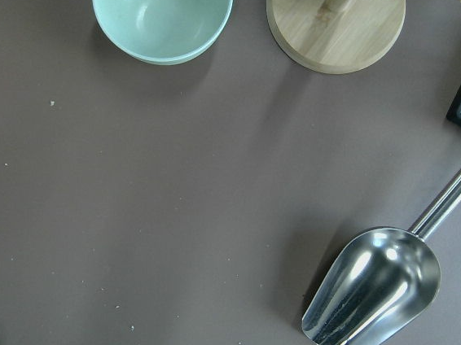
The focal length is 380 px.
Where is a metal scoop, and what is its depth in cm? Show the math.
Location: (375, 290)
Opposite edges: (375, 227), (431, 302)
Apparent size = sqrt((431 - 375)^2 + (302 - 227)^2) = 94 px
Real size ≈ 8.9 cm
Depth = focal length * real size / apparent size = 380 * 8.9 / 94 = 36.0 cm
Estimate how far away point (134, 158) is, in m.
0.41
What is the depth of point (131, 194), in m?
0.41
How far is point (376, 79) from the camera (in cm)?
41.3
